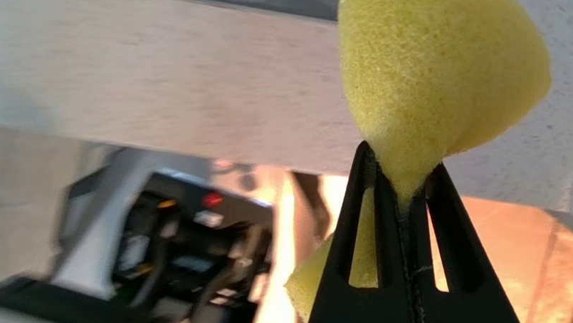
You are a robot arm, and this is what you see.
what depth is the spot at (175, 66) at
316 mm

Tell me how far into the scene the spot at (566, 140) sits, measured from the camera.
319 mm

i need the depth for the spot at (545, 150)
320 mm

